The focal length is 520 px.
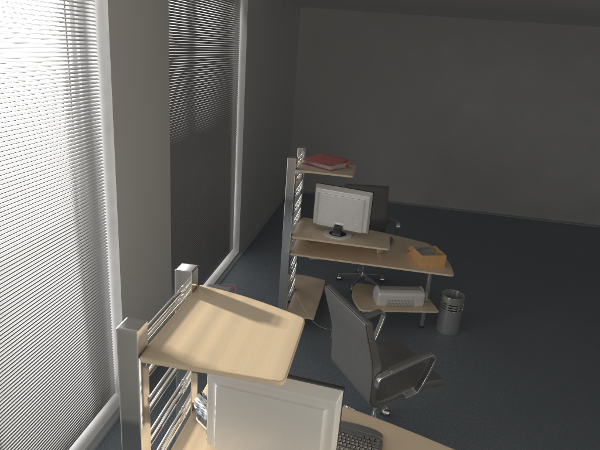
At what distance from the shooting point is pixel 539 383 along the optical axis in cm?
420

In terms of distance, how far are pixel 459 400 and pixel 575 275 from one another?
11.2 feet

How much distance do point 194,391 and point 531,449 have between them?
8.10ft

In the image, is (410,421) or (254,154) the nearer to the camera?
(410,421)

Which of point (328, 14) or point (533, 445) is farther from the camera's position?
point (328, 14)

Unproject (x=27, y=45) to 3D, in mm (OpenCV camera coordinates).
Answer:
(-1299, -855, 2481)

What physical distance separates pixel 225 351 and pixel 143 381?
29 cm

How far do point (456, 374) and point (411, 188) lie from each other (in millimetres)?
4911

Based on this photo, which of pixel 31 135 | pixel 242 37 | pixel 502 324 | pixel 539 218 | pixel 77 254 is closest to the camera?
pixel 31 135

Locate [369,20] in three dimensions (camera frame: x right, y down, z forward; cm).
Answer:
(107, -317, 804)

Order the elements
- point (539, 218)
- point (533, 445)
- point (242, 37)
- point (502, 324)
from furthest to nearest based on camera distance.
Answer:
1. point (539, 218)
2. point (242, 37)
3. point (502, 324)
4. point (533, 445)

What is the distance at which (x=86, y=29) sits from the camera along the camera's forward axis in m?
2.84

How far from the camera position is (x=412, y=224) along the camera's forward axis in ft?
25.8

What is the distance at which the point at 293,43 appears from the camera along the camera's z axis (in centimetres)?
794

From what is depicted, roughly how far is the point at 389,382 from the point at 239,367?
182 cm

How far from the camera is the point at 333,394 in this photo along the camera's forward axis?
6.01ft

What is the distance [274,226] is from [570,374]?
4.15 metres

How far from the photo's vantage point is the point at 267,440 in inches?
75.9

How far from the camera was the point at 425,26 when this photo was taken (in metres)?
7.94

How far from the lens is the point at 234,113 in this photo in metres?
5.58

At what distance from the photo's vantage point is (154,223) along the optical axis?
372 cm

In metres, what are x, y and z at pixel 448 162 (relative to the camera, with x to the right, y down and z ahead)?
(2.43, -1.02, 8.51)

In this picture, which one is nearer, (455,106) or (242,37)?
(242,37)
